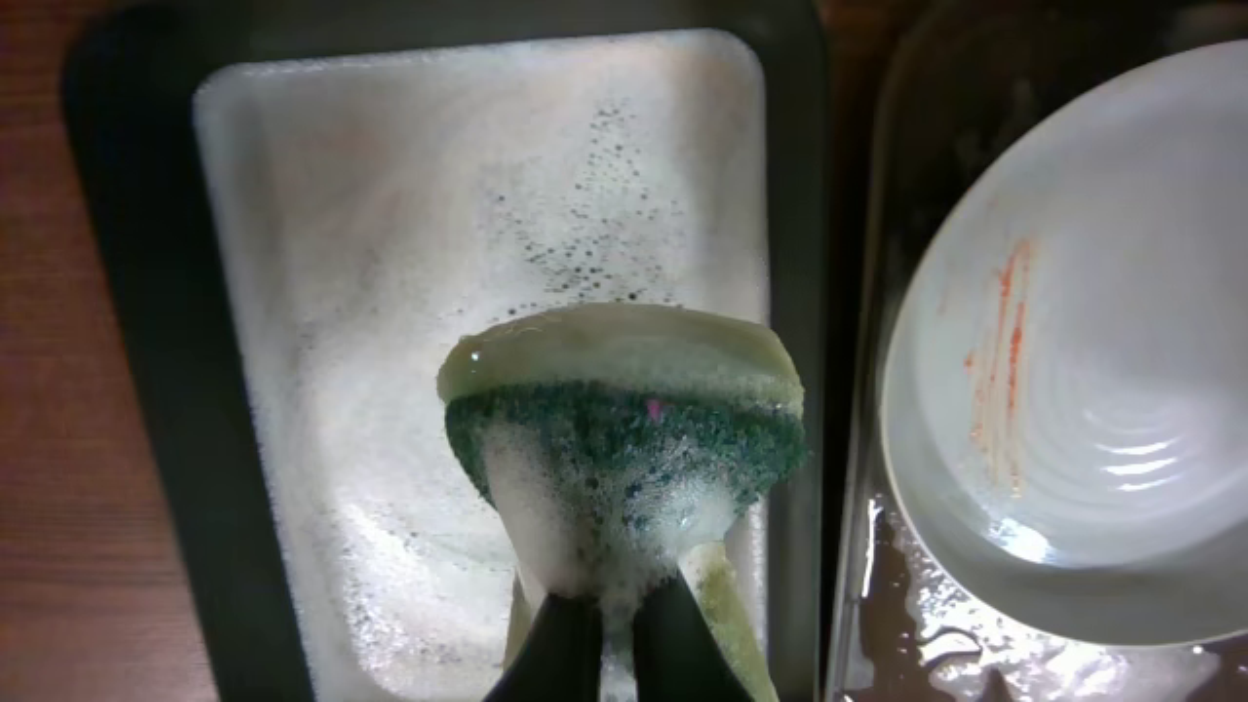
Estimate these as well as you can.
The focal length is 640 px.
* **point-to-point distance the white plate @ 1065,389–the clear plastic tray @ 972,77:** 0.106 metres.
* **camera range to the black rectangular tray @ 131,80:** 0.170 metres.
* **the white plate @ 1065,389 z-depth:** 0.209 metres.
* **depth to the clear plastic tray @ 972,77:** 0.186 metres.
